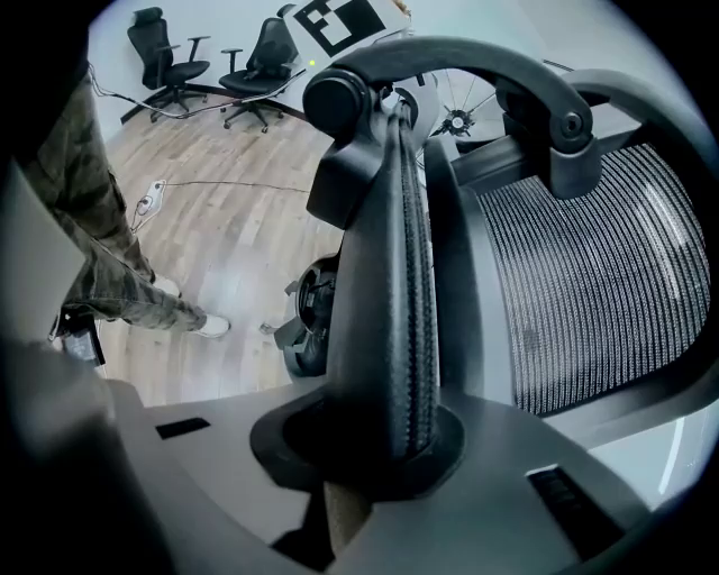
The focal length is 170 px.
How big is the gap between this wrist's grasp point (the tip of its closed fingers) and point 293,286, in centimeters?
23.2

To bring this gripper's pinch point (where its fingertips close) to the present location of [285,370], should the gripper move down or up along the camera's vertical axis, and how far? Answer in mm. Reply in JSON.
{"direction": "down", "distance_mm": 422}

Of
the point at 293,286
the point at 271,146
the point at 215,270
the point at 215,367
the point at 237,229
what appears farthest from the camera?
the point at 271,146

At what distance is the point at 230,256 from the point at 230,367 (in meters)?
0.622

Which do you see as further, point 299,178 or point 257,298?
point 299,178

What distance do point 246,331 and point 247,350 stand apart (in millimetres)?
104

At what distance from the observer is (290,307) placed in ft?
3.180

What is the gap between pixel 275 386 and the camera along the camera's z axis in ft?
2.639

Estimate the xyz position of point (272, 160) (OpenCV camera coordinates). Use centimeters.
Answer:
(-74.7, -105.9, 113.6)

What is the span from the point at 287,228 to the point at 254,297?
51.0 cm

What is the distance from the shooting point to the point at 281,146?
121.4 centimetres

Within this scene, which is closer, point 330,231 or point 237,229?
point 237,229

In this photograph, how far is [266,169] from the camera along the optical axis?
1.091 meters

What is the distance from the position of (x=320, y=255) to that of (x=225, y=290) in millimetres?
642

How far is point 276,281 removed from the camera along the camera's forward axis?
965 mm

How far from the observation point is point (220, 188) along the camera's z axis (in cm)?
87.5

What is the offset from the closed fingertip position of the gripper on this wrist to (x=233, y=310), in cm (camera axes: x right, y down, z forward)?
(-69.3, 8.0, 68.7)

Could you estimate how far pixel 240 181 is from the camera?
37.87 inches

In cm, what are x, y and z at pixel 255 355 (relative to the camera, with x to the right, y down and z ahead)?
(-57.3, 37.6, 79.6)

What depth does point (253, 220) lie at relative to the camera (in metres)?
0.964

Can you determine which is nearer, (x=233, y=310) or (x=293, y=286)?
(x=293, y=286)

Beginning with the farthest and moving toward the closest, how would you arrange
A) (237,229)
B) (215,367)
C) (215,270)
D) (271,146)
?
(271,146)
(237,229)
(215,270)
(215,367)

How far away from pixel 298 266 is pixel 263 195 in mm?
597

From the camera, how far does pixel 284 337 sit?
1.567 feet

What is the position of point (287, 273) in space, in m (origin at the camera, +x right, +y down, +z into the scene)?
(-0.465, -0.079, 1.008)

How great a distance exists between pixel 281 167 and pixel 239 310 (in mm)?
1168
